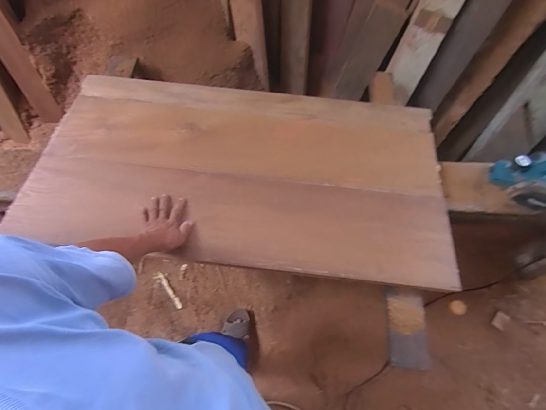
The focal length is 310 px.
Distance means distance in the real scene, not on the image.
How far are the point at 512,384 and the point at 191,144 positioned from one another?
4.952ft

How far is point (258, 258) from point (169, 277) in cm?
83.7

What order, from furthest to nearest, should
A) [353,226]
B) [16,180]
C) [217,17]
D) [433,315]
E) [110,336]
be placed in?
[433,315] → [217,17] → [16,180] → [353,226] → [110,336]

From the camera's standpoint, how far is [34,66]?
4.160ft

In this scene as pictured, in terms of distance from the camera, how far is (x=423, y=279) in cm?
75.0

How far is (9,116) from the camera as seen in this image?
1490 mm

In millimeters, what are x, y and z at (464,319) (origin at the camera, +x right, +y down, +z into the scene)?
(840, 499, 1365)

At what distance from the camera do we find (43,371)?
21.2cm

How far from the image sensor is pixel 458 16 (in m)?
1.036

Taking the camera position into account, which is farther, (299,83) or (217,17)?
(299,83)

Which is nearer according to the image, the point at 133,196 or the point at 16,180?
the point at 133,196

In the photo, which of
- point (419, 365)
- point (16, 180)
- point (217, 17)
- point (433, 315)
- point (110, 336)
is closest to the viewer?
point (110, 336)

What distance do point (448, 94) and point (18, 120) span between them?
193.1 cm

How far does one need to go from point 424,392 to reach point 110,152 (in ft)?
4.561

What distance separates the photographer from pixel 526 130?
48.55 inches

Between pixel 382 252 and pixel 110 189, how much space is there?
28.71 inches

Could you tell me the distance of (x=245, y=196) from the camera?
2.817 ft

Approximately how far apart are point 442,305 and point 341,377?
1.840 feet

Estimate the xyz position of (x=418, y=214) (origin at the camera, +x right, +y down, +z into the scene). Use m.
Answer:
(0.398, 0.025, 0.846)

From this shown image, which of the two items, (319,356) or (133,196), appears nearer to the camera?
(133,196)

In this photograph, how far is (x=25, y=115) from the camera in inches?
57.81

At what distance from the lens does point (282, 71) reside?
1376 mm

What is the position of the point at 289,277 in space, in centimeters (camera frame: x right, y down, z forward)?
(7.5, 33.1, 144.0)
